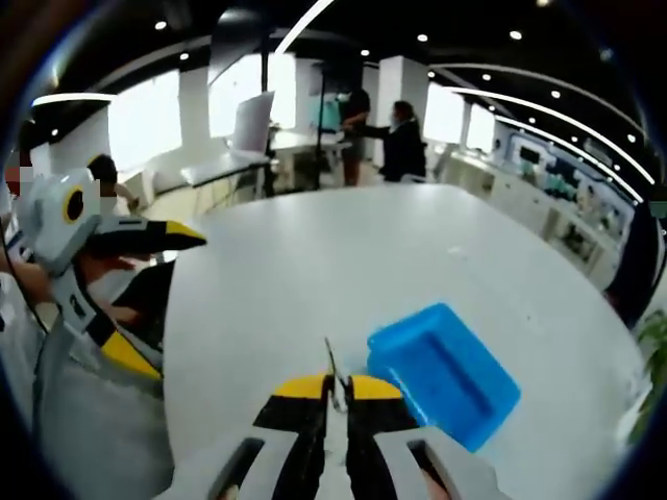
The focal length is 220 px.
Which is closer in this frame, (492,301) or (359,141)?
(492,301)

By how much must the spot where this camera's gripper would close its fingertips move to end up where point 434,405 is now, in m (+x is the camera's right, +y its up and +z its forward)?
(0.113, -0.106, 0.082)

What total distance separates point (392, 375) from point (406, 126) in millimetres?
1823

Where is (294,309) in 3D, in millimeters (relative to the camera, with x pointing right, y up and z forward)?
(-63, -66, 324)

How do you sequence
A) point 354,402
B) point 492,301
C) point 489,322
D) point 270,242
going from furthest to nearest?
point 270,242 > point 492,301 > point 489,322 > point 354,402

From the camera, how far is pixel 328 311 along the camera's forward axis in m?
0.32

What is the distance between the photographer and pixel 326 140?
191.1cm

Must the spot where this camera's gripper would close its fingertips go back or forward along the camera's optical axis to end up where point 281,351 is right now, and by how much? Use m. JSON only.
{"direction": "forward", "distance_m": 0.141}

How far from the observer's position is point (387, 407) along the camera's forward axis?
0.07 metres

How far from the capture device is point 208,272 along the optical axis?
0.38 meters

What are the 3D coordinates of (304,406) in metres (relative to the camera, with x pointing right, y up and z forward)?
(-0.012, -0.054, 0.072)

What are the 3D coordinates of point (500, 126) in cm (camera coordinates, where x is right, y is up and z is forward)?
(385.5, 327.8, 330.1)

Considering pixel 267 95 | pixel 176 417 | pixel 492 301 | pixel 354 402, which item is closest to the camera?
pixel 354 402

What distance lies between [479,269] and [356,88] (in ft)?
5.30

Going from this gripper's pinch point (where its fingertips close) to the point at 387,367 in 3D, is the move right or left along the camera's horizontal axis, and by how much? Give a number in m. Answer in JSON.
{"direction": "right", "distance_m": 0.049}

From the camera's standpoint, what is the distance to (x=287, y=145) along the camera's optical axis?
70.91 inches

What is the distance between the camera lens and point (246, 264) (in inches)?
15.93

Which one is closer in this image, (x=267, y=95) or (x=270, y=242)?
(x=270, y=242)

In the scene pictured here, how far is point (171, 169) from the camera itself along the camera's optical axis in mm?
2834

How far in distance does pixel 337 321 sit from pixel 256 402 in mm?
159

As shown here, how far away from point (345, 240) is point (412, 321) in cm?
27.0

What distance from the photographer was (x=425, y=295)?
0.36m

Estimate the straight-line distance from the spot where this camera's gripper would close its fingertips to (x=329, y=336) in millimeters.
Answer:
167

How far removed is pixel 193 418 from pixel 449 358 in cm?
33.7

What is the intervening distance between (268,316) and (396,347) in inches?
7.39

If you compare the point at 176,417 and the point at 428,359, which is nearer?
the point at 176,417

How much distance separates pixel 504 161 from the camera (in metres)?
3.37
